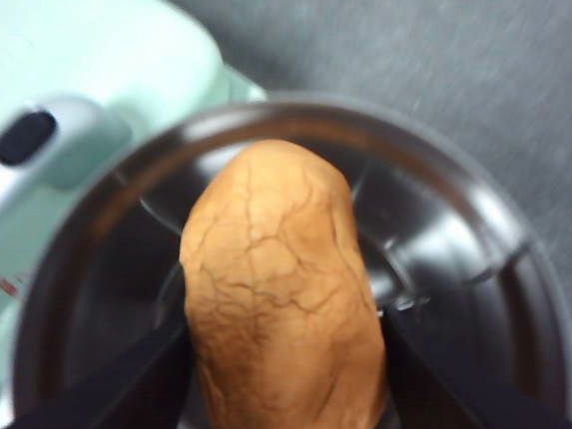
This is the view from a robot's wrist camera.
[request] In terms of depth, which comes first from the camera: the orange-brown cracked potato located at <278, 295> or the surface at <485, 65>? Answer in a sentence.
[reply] Measured from the camera, the closer of the orange-brown cracked potato located at <278, 295> and the surface at <485, 65> is the orange-brown cracked potato located at <278, 295>.
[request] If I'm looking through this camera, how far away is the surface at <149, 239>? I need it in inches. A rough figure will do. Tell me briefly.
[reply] The surface at <149, 239> is at a depth of 6 in.
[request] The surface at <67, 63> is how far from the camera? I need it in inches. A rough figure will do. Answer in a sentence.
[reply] From where the picture was taken, the surface at <67, 63> is about 8 in away.
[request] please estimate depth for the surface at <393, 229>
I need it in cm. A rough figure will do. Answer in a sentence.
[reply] From the viewpoint of this photo, the surface at <393, 229> is 15 cm away.
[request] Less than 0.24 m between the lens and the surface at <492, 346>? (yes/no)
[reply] yes
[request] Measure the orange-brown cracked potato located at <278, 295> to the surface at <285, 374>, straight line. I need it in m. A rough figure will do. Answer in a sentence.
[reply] The distance from the orange-brown cracked potato located at <278, 295> to the surface at <285, 374> is 0.02 m.
